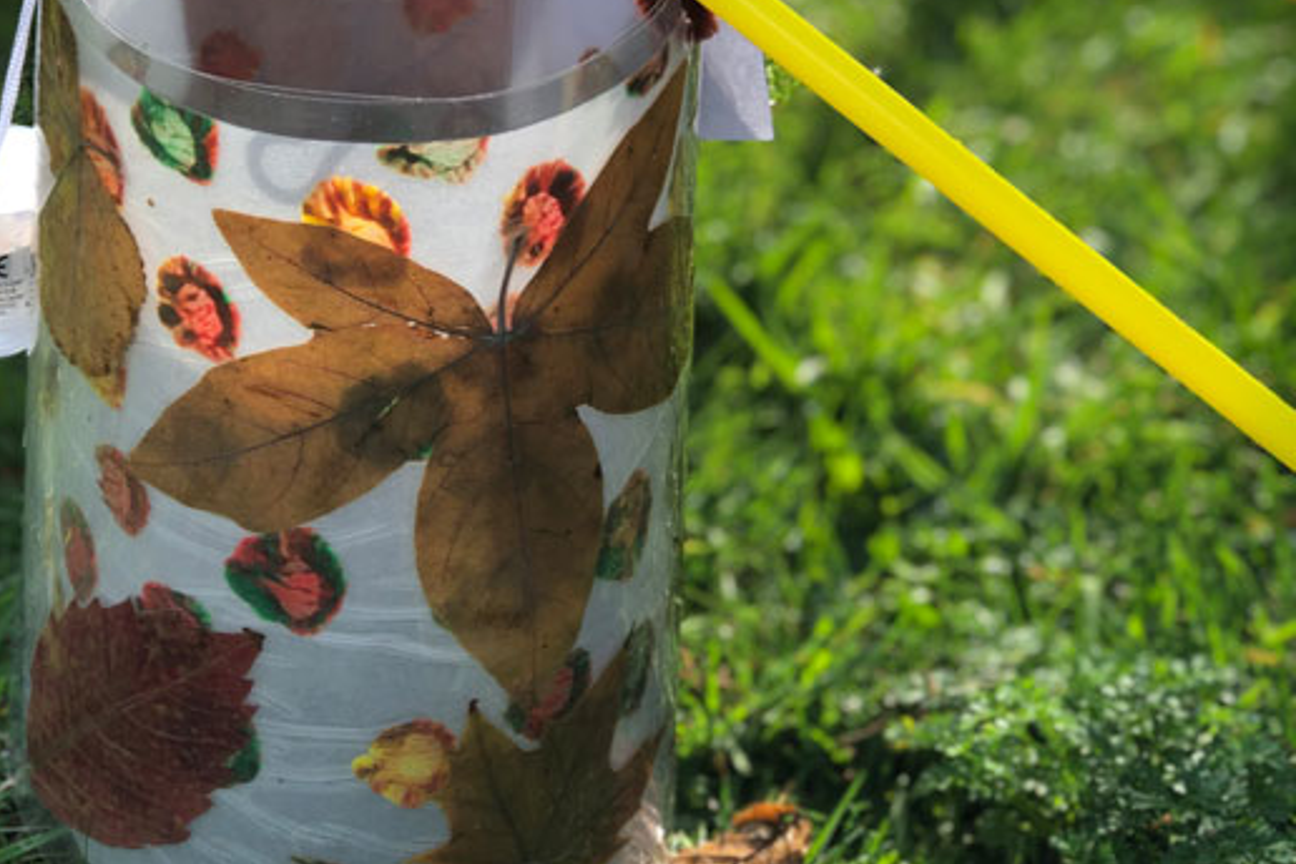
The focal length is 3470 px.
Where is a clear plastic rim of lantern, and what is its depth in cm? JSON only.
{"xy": [362, 106], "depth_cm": 68.2}
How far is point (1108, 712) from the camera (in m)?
0.84
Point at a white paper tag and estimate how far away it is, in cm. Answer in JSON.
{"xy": [729, 46], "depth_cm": 76.1}
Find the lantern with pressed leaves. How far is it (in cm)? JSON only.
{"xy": [357, 395], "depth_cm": 70.9}
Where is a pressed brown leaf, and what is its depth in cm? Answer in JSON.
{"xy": [448, 403], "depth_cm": 71.2}
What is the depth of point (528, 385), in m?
0.72
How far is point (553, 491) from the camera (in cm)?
73.2
